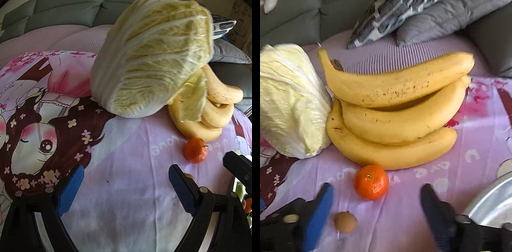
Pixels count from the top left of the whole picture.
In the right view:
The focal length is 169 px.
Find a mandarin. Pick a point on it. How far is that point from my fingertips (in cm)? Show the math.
Where the fingertips would meet: at (376, 187), depth: about 12.9 cm
Mandarin: at (372, 182), depth: about 17.5 cm
Ahead = object depth - fingertip depth = 17.5 - 12.9 = 4.6 cm
Right of the fingertips: about -0.4 cm
Down from the fingertips: about 0.7 cm
Straight-line distance = sqrt(ahead^2 + right^2 + down^2) = sqrt(4.6^2 + (-0.4)^2 + 0.7^2) = 4.7 cm
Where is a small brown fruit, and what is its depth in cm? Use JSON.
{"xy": [345, 222], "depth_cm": 16.2}
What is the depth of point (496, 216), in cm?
13.7
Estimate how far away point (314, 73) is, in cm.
17.4
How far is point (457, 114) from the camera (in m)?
0.242
